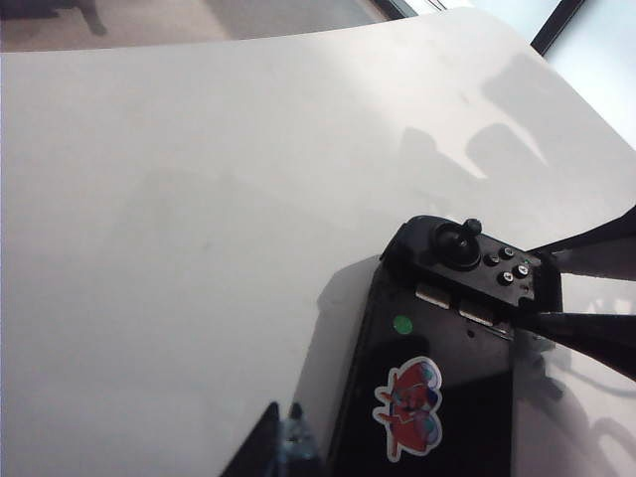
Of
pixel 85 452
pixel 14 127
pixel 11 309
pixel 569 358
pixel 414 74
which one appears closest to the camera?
pixel 85 452

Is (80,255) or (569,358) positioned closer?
(80,255)

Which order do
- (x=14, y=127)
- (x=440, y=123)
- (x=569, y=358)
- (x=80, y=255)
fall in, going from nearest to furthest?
(x=80, y=255) → (x=14, y=127) → (x=569, y=358) → (x=440, y=123)

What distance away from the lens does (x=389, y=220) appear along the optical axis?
1.005 feet

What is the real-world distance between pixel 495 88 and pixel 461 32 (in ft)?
0.29

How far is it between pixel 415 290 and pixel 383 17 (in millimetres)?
1922

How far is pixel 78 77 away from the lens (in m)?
0.29

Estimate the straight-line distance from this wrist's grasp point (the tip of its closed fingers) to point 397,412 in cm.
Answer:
12.9

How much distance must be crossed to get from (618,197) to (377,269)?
0.27 m

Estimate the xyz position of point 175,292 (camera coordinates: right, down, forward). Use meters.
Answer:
(-0.079, 0.028, 0.236)

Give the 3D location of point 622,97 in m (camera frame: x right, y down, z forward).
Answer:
(0.805, -0.386, 1.230)

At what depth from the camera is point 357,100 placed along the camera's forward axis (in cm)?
36.7

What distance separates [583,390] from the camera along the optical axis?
0.918ft

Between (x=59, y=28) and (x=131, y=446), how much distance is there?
150.0 centimetres

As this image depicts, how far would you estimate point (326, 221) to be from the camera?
0.29 meters

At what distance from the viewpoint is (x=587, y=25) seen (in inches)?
49.48

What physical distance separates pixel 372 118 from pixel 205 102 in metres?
0.13

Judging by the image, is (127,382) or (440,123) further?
(440,123)

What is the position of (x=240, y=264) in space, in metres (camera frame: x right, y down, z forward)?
(-0.048, 0.014, 0.255)

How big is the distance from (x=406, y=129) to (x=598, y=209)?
0.585ft

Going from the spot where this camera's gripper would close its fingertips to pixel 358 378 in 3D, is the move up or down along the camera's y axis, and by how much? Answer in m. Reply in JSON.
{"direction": "down", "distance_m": 0.028}

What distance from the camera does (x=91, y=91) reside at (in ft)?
0.96

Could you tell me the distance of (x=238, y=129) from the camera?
311 mm

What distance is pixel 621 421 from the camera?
0.28 m

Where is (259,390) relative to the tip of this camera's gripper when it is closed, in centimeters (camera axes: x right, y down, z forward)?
(-2.3, 3.6, 12.7)

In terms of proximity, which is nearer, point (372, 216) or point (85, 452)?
point (85, 452)

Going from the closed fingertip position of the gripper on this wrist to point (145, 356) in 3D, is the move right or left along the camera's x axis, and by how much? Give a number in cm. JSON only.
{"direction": "left", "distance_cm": 7.6}
